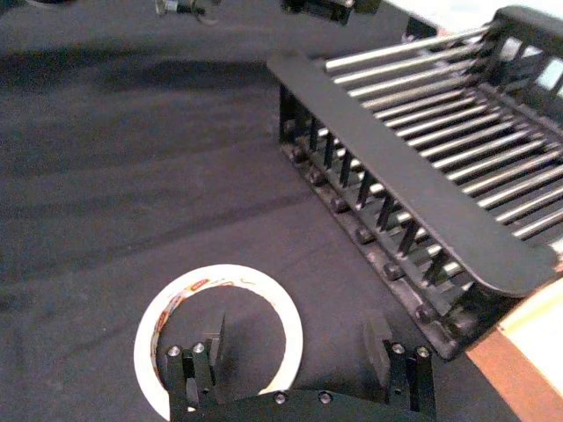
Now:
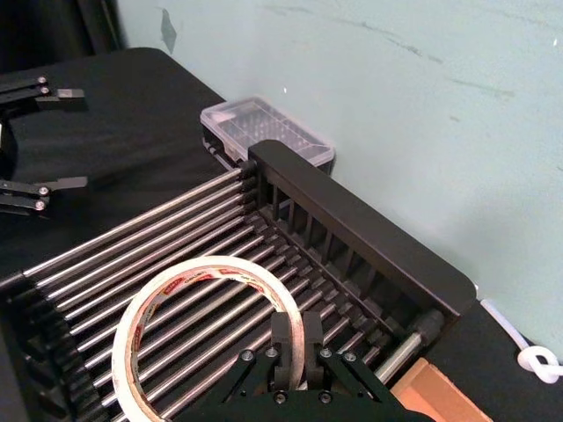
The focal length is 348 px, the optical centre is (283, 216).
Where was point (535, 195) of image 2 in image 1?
out of view
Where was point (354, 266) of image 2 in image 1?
out of view
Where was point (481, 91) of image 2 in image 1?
out of view
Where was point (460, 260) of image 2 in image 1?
out of view
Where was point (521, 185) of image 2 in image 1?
out of view
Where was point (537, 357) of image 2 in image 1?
out of view
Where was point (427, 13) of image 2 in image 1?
out of view
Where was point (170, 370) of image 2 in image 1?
hidden
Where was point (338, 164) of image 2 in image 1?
out of view
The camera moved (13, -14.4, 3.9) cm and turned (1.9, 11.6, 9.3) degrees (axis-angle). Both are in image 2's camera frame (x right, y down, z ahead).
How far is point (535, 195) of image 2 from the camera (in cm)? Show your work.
In image 1: out of view, so can't triangulate
Depth ≈ 23.9 cm
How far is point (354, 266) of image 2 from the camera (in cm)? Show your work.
In image 1: out of view, so can't triangulate
Depth ≈ 28.3 cm
